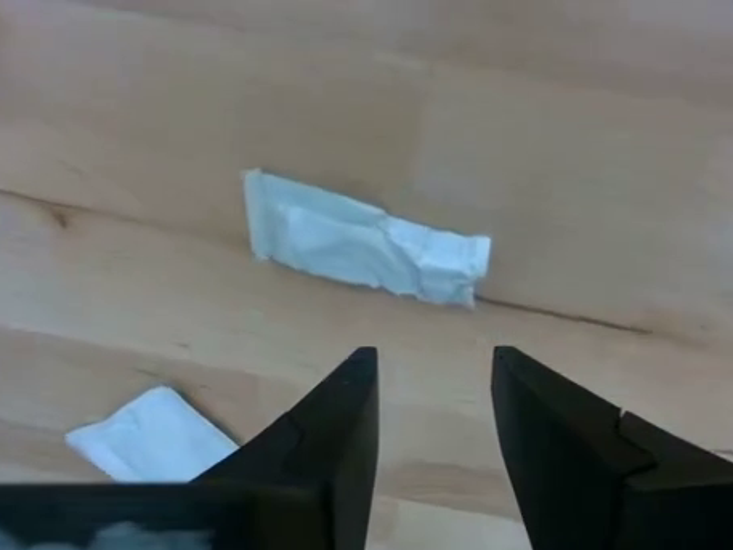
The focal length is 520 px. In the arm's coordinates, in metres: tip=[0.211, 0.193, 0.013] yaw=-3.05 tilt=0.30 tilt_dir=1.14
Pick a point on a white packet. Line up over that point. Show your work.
White packet: pixel (149, 433)
Where the gripper would land: (453, 309)
Error right in the image ≈ -0.096 m
Error up in the image ≈ -0.061 m
Image right, in the arm's axes = (cos(yaw), sin(yaw)) = (cos(-3.05), sin(-3.05)) = (-0.996, -0.091)
Image up, in the arm's axes = (-sin(yaw), cos(yaw)) = (0.091, -0.996)
Move = error right × image right + error up × image up = -0.096 × (-0.996, -0.091) + (-0.061) × (0.091, -0.996) = (0.090, 0.069) m
New position = tip + move = (0.211, 0.193) + (0.090, 0.069) = (0.301, 0.262) m
Length of the move = √(0.090² + 0.069²) = 0.113 m
Lined up before the move (within 0.02 m)? 0.113 ≥ 0.02, so no
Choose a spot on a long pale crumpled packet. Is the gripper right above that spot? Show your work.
Long pale crumpled packet: pixel (366, 249)
Where the gripper would land: (453, 309)
Error right in the image ≈ -0.021 m
Error up in the image ≈ 0.017 m
Image right, in the arm's axes = (cos(yaw), sin(yaw)) = (cos(-3.05), sin(-3.05)) = (-0.996, -0.091)
Image up, in the arm's axes = (-sin(yaw), cos(yaw)) = (0.091, -0.996)
Move = error right × image right + error up × image up = -0.021 × (-0.996, -0.091) + 0.017 × (0.091, -0.996) = (0.022, -0.015) m
New position = tip + move = (0.211, 0.193) + (0.022, -0.015) = (0.233, 0.178) m
Length of the move = √(0.022² + (-0.015)²) = 0.027 m
Lined up (within 0.02 m)? 0.027 ≥ 0.02, so no
